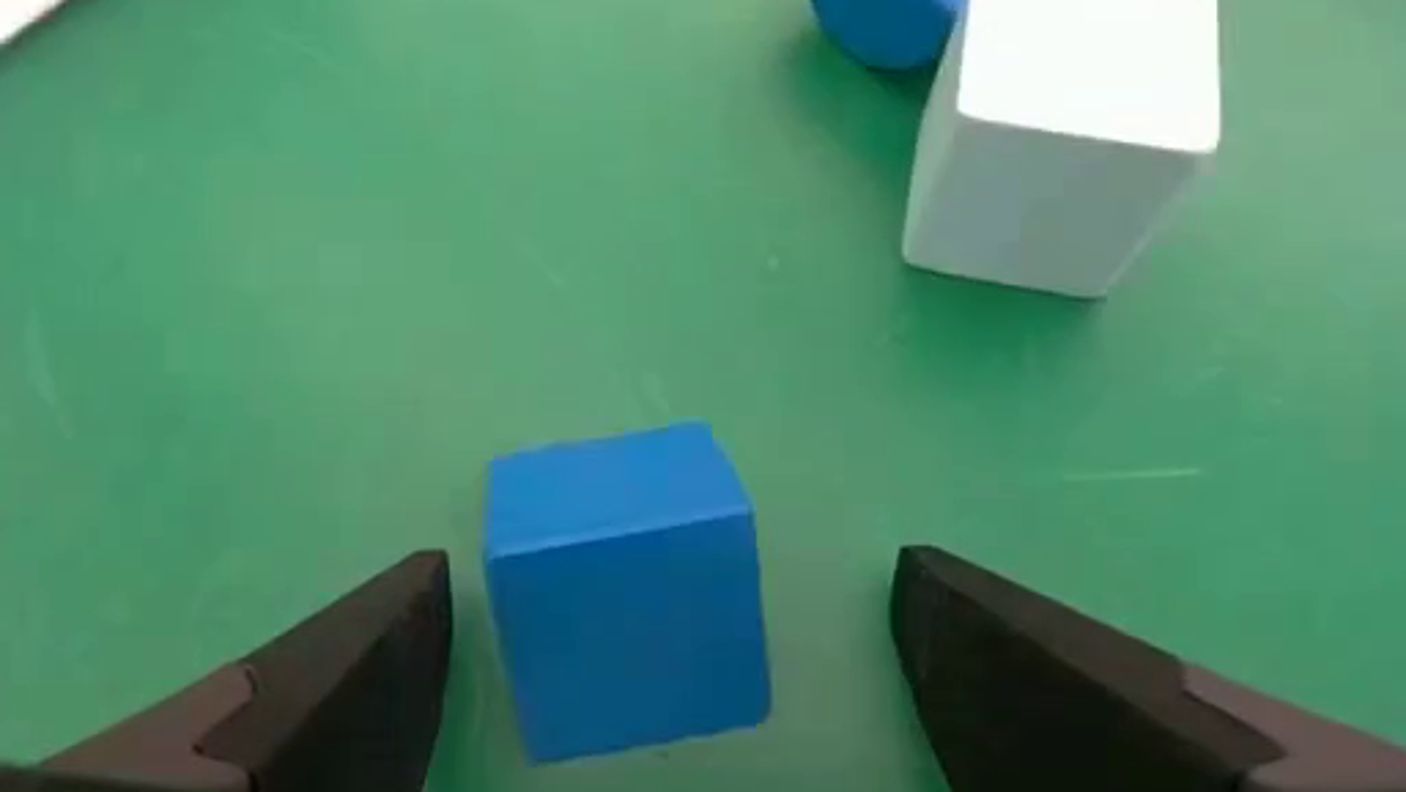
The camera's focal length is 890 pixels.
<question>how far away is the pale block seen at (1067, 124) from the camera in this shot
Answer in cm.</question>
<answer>10.1 centimeters</answer>
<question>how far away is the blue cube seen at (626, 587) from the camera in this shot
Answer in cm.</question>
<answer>8.8 centimeters</answer>
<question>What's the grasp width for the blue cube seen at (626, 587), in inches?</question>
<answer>1.0 inches</answer>
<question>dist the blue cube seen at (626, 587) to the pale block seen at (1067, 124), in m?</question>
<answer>0.073 meters</answer>
